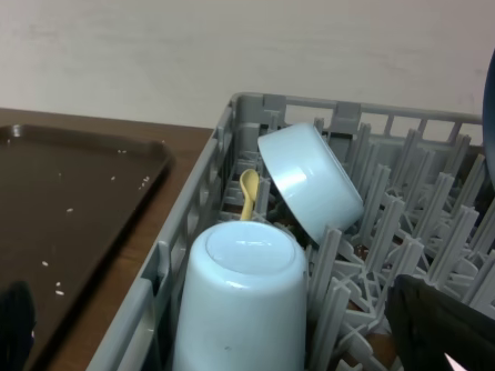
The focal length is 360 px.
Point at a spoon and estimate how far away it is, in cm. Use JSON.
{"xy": [249, 177], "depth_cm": 41.8}
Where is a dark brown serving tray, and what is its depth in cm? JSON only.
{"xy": [18, 212], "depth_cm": 40.1}
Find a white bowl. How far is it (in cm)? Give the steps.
Pixel: (311, 179)
Endpoints: (280, 130), (341, 229)
Apparent size = sqrt((341 - 280)^2 + (229 - 130)^2) = 116 px
Physical size ≈ 9.9 cm
Depth = focal length * physical size / apparent size = 360 * 9.9 / 116 = 30.7 cm
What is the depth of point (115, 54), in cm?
59.4
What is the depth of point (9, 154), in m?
0.52
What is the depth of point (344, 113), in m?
0.47
